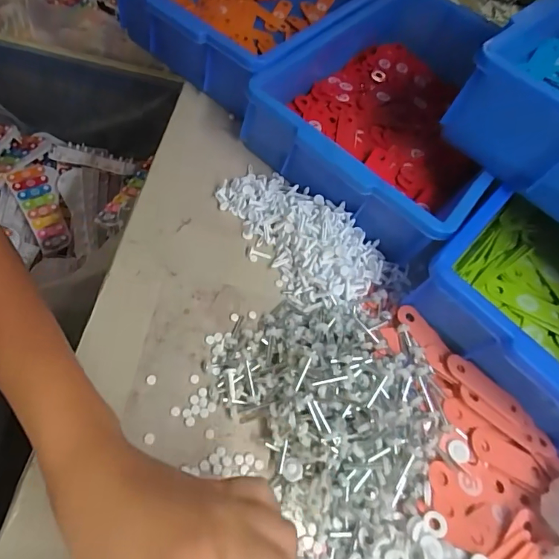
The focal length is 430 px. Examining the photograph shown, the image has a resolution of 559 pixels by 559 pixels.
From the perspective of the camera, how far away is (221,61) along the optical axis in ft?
1.453

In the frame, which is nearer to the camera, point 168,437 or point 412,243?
point 168,437

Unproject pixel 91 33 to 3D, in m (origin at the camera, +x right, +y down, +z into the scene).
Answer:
(-0.457, -0.595, 0.926)

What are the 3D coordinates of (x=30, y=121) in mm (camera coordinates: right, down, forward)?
(-673, -422, 1045)

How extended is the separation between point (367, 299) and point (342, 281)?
3.2 cm

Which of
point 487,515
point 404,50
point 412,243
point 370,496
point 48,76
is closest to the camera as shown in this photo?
point 370,496

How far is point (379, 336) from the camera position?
0.411 m

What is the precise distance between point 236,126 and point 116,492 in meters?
0.413

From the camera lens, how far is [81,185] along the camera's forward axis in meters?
0.954

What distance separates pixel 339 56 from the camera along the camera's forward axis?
552 millimetres

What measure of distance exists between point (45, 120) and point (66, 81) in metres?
0.201

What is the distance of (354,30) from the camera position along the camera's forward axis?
0.516 metres

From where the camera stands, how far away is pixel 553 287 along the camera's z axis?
1.578 feet

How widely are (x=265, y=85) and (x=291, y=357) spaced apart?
26.3cm

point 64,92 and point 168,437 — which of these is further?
point 64,92

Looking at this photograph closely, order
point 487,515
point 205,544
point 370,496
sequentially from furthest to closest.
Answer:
point 487,515
point 370,496
point 205,544

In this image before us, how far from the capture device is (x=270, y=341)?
400 mm

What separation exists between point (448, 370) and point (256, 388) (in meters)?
0.167

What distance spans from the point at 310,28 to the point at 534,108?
246mm

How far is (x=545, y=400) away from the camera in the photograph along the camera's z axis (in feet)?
1.242

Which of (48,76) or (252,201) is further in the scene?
(48,76)

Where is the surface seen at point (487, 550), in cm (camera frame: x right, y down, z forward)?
(14.3, 18.5, 36.5)

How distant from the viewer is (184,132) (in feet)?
1.587
